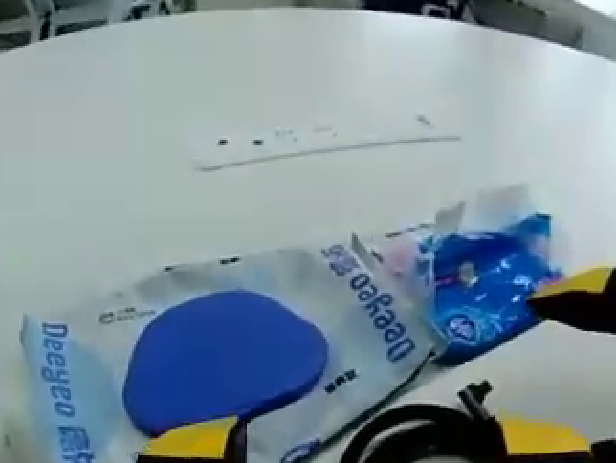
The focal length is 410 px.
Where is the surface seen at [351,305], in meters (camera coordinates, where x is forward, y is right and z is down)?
(0.231, 0.025, 0.042)

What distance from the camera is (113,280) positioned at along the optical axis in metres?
0.246

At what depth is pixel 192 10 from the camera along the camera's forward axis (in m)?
2.581

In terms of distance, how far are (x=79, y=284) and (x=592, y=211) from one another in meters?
0.479

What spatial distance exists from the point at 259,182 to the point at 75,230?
15.5cm

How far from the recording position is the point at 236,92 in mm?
457

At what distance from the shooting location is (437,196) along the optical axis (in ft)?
1.129

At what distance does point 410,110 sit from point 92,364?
42.9 cm

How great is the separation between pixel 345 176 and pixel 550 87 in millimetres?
605

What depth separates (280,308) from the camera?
0.225m

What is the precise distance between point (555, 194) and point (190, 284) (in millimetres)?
371

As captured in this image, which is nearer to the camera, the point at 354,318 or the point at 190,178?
the point at 354,318

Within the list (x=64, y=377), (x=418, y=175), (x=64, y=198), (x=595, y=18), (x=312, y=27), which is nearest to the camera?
(x=64, y=377)

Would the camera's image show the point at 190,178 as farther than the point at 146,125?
No

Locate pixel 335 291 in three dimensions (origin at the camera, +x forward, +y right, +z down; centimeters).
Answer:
(23.7, 1.6, 3.5)

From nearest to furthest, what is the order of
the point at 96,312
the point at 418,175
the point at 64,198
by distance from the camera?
the point at 96,312, the point at 64,198, the point at 418,175

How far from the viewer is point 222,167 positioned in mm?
344

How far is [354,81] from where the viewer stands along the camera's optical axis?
516 mm

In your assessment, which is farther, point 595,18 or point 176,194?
point 595,18

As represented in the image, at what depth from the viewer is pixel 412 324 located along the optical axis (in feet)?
0.696

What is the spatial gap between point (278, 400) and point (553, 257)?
259mm

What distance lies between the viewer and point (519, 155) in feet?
1.392

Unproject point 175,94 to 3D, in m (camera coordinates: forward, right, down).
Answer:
(0.445, -0.160, -0.162)
